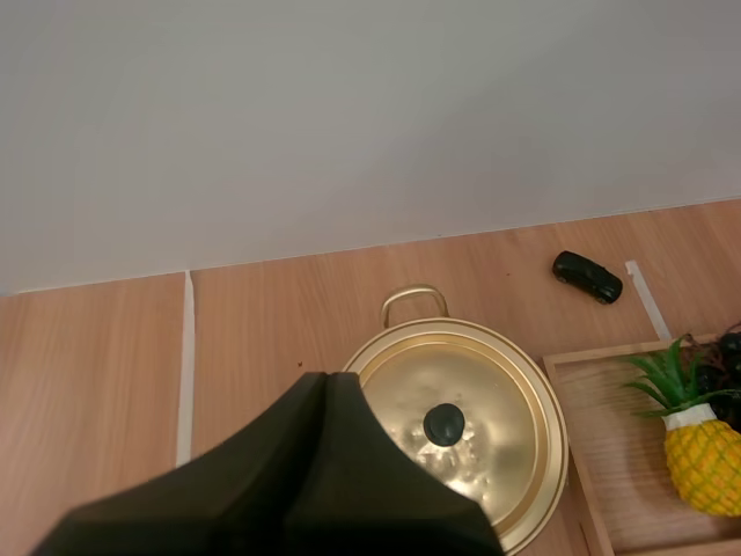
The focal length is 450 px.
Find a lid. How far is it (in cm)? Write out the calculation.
Location: (456, 394)
Opposite edges: (384, 325), (560, 495)
Size in the image = √((560 − 384)² + (495 − 325)²) = 245 px
Real size ≈ 16.8 cm
Distance from the camera = focal length × real size ÷ size in the image = 450 × 16.8 ÷ 245 = 30.9 cm
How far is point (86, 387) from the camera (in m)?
0.416
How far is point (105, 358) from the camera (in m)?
0.428
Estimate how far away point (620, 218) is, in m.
0.489
